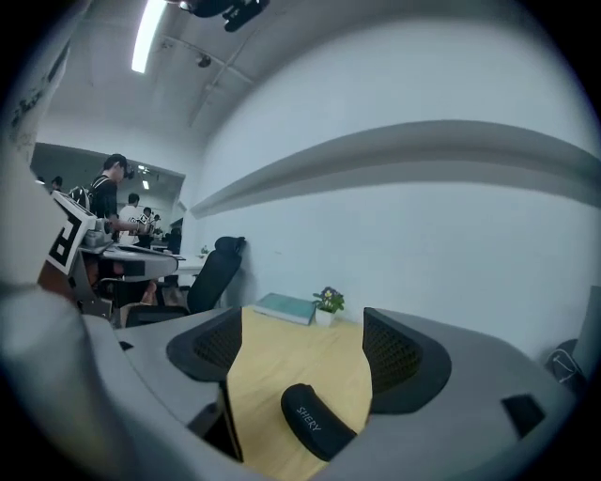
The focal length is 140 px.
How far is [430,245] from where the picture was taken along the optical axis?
0.411 m

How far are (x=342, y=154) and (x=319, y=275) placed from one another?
0.602 metres

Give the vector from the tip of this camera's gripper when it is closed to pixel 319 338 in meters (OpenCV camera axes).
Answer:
(0.076, 0.287, 0.317)

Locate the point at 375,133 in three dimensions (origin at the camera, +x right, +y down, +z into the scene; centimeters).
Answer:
(28.9, -40.4, 43.1)

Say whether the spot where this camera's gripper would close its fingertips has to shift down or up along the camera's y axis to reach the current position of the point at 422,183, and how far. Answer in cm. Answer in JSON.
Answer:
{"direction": "up", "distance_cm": 27.2}

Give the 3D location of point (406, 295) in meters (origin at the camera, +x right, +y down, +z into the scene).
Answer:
(0.408, 0.216, 0.447)

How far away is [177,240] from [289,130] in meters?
3.327

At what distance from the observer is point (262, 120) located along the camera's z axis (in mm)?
910

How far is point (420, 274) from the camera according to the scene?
1.395 feet

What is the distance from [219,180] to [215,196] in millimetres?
242

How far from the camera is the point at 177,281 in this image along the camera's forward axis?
2365 millimetres

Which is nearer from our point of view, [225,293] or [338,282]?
[338,282]

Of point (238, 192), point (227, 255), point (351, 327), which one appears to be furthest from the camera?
point (238, 192)

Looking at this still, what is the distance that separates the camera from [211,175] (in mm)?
1512

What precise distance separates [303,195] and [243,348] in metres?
0.747

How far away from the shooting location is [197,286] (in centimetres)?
95.7

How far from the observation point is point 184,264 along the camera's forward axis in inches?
43.15

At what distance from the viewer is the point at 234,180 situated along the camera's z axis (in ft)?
3.382

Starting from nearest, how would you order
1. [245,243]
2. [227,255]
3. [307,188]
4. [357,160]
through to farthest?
[357,160] → [307,188] → [227,255] → [245,243]

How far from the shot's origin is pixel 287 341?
395 millimetres

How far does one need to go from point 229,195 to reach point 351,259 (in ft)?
4.456

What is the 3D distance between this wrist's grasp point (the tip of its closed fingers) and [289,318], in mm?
492

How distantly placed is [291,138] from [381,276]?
80.2cm

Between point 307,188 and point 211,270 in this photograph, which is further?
point 211,270

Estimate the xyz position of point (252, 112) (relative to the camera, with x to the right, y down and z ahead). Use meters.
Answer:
(-0.466, -1.247, 1.075)

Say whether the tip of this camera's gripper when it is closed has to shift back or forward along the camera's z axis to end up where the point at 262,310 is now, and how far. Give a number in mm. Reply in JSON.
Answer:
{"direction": "forward", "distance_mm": 449}

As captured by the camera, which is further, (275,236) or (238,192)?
(238,192)
